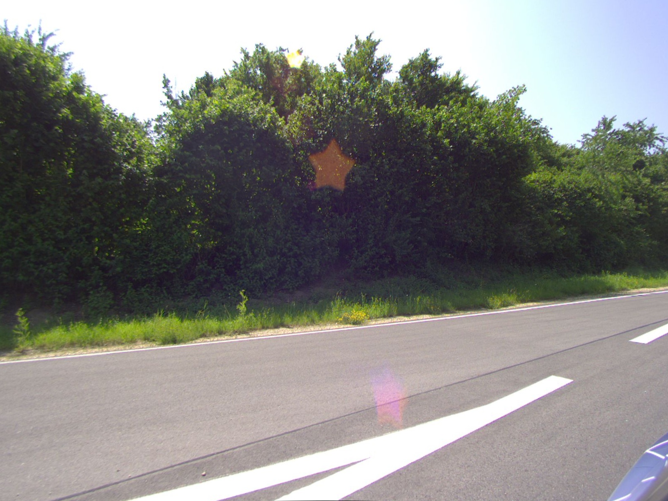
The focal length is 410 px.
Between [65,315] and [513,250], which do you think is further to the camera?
[513,250]

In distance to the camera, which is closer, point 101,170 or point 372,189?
point 101,170

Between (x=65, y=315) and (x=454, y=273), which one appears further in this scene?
(x=454, y=273)

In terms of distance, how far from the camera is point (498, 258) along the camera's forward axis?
19.4m

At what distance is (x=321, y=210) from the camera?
47.4ft

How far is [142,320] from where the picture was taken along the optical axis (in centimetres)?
862

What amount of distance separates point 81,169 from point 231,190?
4146 mm

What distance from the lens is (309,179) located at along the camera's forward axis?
52.2 feet

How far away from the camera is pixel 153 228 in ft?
39.1

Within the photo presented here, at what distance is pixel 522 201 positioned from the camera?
18.6m

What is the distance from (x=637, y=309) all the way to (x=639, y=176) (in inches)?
862

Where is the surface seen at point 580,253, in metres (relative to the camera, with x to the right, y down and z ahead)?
(12.56, 0.14, 21.34)

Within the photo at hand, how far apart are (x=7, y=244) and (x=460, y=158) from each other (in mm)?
15465

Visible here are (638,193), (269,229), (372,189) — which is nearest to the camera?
(269,229)

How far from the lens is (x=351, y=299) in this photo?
11664mm

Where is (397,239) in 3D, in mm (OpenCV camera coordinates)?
(2407, -421, 15729)

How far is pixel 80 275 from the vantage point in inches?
473

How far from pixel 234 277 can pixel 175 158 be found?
12.5 feet

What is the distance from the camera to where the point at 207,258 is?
1390 cm

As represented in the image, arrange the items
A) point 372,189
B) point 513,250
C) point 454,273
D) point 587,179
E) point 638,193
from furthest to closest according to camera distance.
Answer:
point 638,193 > point 587,179 > point 513,250 > point 454,273 > point 372,189

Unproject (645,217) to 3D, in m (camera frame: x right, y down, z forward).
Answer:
(20.11, -2.03, 27.11)

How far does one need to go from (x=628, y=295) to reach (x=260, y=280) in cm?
1166

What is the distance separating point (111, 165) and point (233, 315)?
18.6 ft
